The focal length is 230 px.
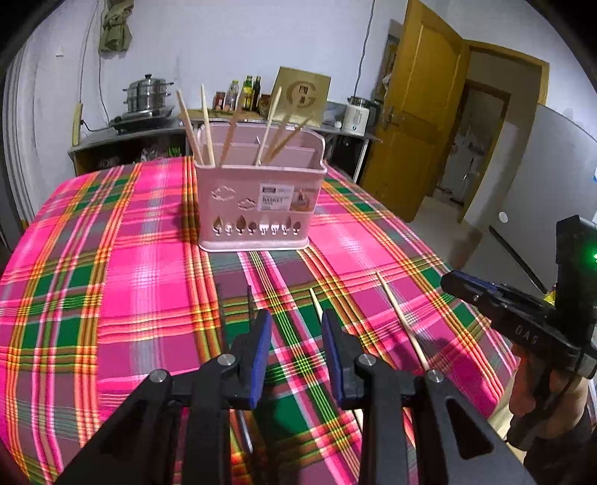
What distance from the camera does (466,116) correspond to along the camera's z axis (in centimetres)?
226.4

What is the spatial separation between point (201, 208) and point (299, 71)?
3.532 feet

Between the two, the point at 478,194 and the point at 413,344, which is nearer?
the point at 413,344

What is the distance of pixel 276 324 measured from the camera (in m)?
0.213

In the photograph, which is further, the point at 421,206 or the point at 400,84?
the point at 421,206

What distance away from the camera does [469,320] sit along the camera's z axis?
0.252 m

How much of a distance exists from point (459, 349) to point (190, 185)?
1.670 feet

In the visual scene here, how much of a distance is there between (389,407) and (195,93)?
5.435 ft

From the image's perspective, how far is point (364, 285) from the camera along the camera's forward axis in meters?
0.274

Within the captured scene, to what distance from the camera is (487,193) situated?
2.028m

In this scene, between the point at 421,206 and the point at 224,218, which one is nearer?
the point at 224,218

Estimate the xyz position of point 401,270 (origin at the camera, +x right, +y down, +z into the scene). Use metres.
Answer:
(0.155, 0.020, 0.309)

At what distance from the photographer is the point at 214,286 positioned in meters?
0.232

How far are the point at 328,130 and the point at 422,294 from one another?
3.674 ft

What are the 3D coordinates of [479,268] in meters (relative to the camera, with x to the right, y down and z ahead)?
(0.978, 0.063, 0.928)

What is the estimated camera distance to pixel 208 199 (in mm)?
229

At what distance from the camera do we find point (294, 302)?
9.30 inches
